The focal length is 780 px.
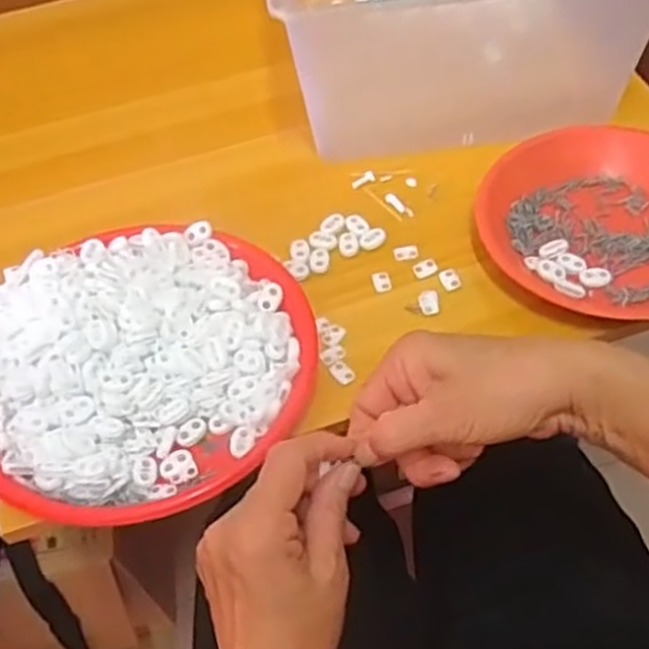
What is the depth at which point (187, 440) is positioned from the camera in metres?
0.504

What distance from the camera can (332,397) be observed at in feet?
1.708

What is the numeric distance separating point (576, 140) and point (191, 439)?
0.358 m

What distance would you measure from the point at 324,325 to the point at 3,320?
0.214m

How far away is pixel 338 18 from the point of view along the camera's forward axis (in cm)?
80.7

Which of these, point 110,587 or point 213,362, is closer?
point 213,362

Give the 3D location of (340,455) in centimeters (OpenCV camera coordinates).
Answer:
(0.8, 6.7, 38.5)

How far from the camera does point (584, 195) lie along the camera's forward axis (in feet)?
2.044

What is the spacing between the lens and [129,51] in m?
0.794

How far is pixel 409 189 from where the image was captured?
0.643m

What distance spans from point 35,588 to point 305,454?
0.509 meters

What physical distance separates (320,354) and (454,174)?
0.676 feet

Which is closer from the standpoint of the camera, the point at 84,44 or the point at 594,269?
the point at 594,269

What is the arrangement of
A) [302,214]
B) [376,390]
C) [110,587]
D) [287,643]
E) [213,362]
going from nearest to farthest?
[287,643], [376,390], [213,362], [302,214], [110,587]

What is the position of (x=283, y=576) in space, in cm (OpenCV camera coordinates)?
(-1.8, 11.5, 34.0)

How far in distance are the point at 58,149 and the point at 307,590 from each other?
51.8cm

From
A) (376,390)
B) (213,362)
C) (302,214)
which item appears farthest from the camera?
(302,214)

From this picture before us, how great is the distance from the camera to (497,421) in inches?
14.30

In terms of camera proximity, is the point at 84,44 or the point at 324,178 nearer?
the point at 324,178

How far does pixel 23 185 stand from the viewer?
68.9 centimetres

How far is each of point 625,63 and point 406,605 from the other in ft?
1.538

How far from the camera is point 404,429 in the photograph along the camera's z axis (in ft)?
1.214

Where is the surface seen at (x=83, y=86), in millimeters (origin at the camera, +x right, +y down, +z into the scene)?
(-225, -218, 773)
